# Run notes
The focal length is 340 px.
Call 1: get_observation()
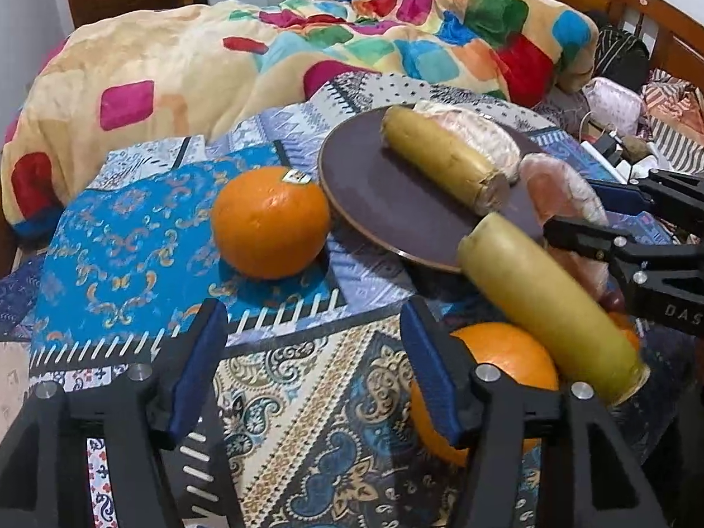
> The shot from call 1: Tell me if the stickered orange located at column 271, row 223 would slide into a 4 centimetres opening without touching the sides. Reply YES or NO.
NO
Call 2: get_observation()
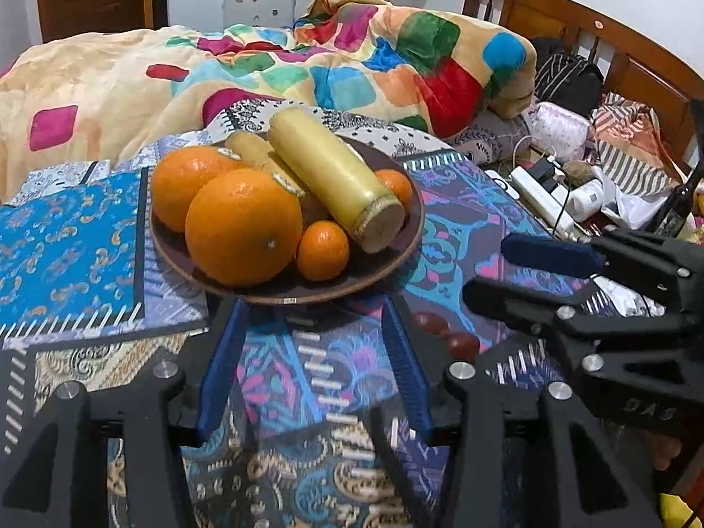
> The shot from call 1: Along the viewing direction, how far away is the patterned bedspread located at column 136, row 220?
23.2 centimetres
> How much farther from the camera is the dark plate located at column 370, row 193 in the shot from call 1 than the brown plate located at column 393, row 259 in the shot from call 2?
3.8 centimetres
